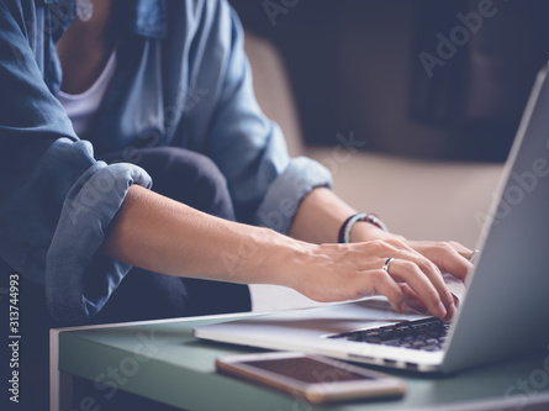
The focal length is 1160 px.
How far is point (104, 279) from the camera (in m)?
1.079
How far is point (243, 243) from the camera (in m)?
1.034
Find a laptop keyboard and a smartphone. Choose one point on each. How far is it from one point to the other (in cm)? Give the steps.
Laptop keyboard: pixel (402, 335), depth: about 93.1 cm
Smartphone: pixel (312, 377), depth: about 82.1 cm
Offset across the image: about 7.5 cm
Depth offset = 93.1 - 82.1 = 11.0 cm
Distance = sqrt(offset across the image^2 + depth offset^2) = sqrt(7.5^2 + 11.0^2) = 13.3 cm
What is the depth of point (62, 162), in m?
1.056
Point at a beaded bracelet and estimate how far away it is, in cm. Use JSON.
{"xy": [354, 220], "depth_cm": 134.1}
